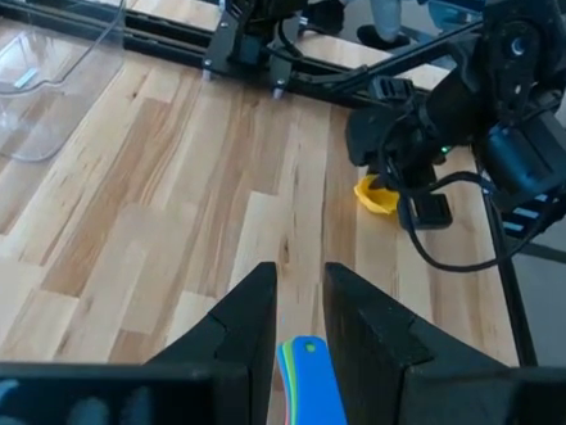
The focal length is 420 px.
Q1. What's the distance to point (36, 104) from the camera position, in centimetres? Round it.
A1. 40 centimetres

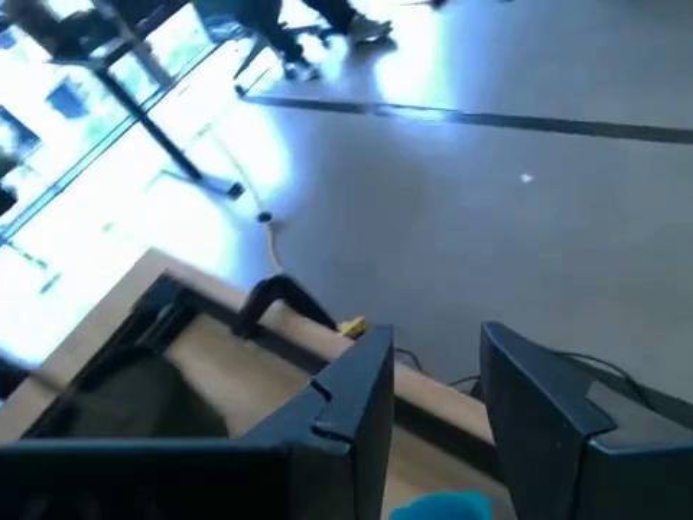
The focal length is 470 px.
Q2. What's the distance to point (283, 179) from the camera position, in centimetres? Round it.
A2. 223 centimetres

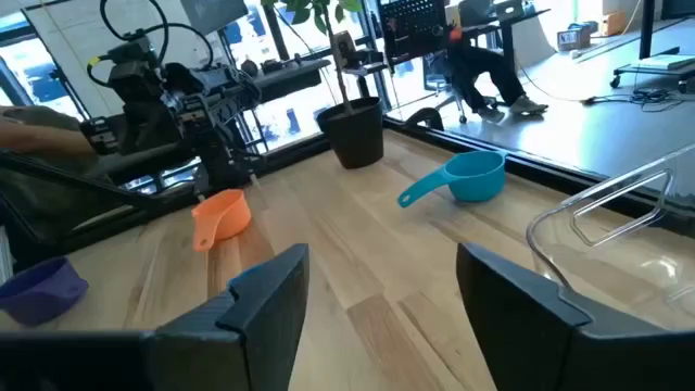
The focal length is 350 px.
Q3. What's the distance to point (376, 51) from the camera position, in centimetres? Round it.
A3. 257 centimetres

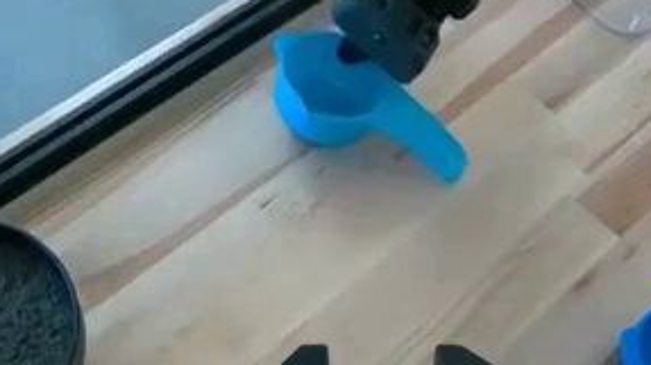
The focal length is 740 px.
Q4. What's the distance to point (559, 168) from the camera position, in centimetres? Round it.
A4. 50 centimetres

